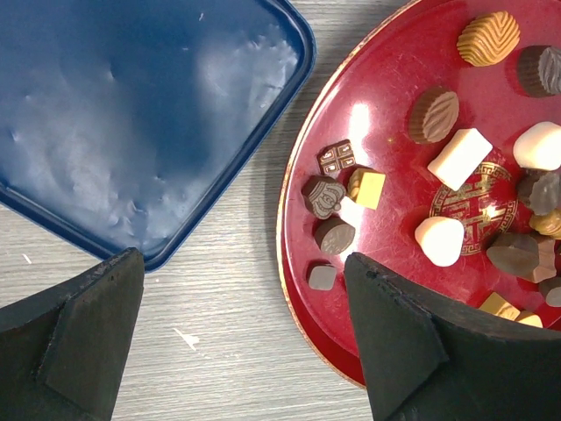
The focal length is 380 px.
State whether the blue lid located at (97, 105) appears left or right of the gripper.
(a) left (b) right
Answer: (a) left
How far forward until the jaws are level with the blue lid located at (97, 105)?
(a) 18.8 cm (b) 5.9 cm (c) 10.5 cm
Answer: (c) 10.5 cm
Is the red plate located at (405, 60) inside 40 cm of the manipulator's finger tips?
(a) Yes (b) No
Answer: (a) Yes
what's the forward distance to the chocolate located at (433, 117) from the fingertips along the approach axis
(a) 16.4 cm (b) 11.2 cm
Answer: (b) 11.2 cm
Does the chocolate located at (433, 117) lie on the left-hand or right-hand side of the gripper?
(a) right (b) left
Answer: (a) right
